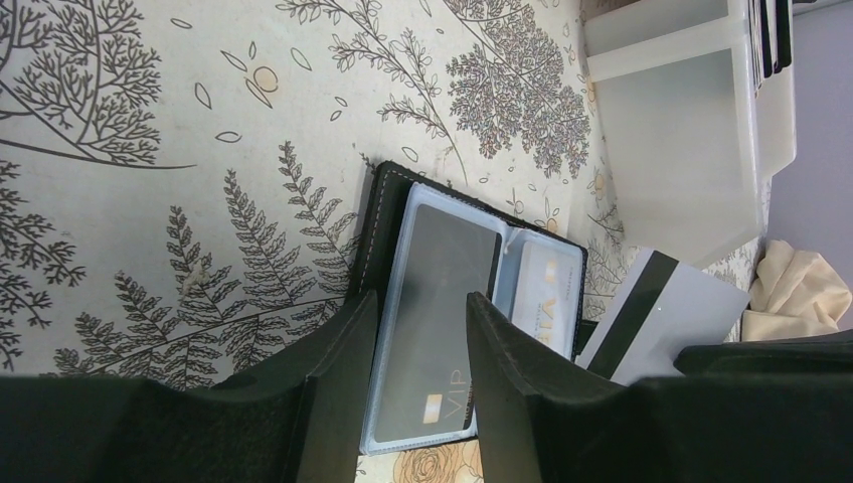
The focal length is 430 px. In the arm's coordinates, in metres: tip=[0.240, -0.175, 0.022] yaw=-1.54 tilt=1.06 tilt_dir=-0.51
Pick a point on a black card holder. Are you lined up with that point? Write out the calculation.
Black card holder: at (395, 178)
Going straight down, the gripper lands at: (407, 298)
Offset right in the image ≈ -0.003 m
Offset up in the image ≈ 0.043 m
Image right, in the arm's axes = (cos(yaw), sin(yaw)) = (cos(-1.54), sin(-1.54)) = (0.031, -1.000)
Image up, in the arm's axes = (-sin(yaw), cos(yaw)) = (1.000, 0.031)
Move = offset right × image right + offset up × image up = -0.003 × (0.031, -1.000) + 0.043 × (1.000, 0.031) = (0.043, 0.004) m
New position = tip + move = (0.240, -0.175) + (0.043, 0.004) = (0.283, -0.171) m
Length of the move = √(0.043² + 0.004²) = 0.043 m
Lined up (within 0.02 m)? 0.043 ≥ 0.02, so no
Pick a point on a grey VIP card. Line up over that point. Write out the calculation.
Grey VIP card: at (454, 249)
Going straight down, the gripper lands at: (407, 298)
Offset right in the image ≈ 0.024 m
Offset up in the image ≈ 0.017 m
Image right, in the arm's axes = (cos(yaw), sin(yaw)) = (cos(-1.54), sin(-1.54)) = (0.031, -1.000)
Image up, in the arm's axes = (-sin(yaw), cos(yaw)) = (1.000, 0.031)
Move = offset right × image right + offset up × image up = 0.024 × (0.031, -1.000) + 0.017 × (1.000, 0.031) = (0.018, -0.023) m
New position = tip + move = (0.240, -0.175) + (0.018, -0.023) = (0.258, -0.198) m
Length of the move = √(0.018² + (-0.023)²) = 0.029 m
Lined up before the move (within 0.02 m)? 0.029 ≥ 0.02, so no
